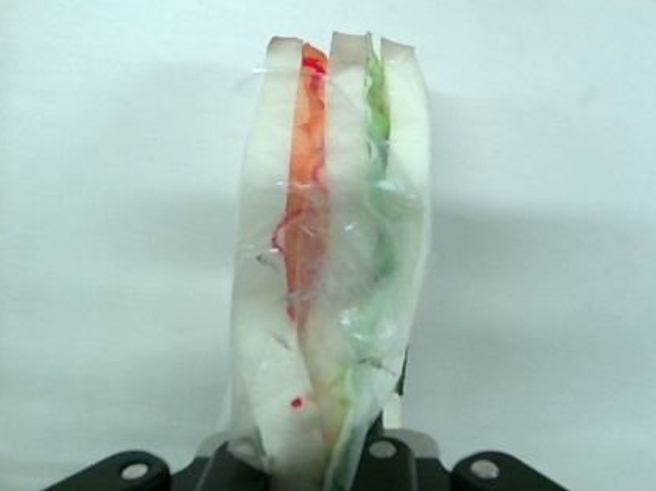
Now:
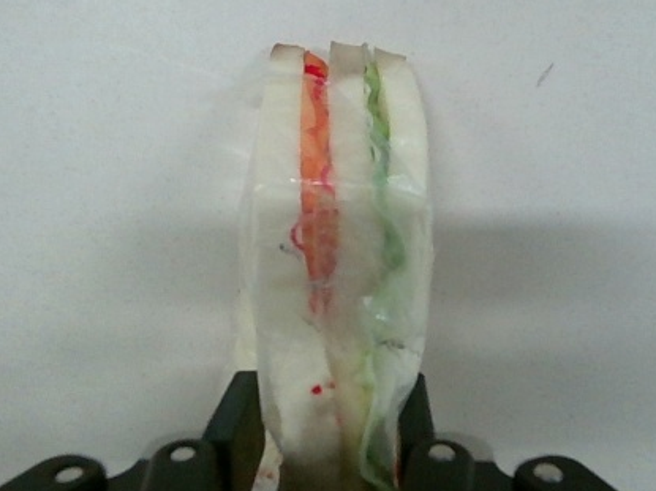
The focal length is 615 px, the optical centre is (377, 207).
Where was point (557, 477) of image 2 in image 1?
on the gripper
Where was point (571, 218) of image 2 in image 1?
[590, 214]
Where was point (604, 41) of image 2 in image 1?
[633, 72]
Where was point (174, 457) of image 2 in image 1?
on the gripper
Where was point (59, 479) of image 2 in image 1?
on the gripper
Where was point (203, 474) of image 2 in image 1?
on the gripper
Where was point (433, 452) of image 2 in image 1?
on the gripper
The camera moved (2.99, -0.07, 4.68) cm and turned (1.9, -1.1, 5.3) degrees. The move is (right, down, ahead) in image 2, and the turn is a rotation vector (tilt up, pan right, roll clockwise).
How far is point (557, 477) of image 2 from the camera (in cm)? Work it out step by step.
Same point in image 1: it moves with the camera, so can't triangulate
Depth ≈ 10.6 cm
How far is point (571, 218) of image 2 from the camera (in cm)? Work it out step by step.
Same point in image 1: (590, 214)
Lens distortion: small
Without the rotation = (590, 214) rotated by (-1.9, 1.1, -5.3) degrees = (604, 214)
Shift in x = 604 − 571 = 33 px
Pixels from centre = 604 − 377 = 227 px
Depth = (focal length × move right − pixels from centre × move ahead) / shift = (615 × 2.99 − 227 × 4.68) / 33 = (1838.85 − 1062.36) / 33 = 776.49 / 33 = 23.5 cm
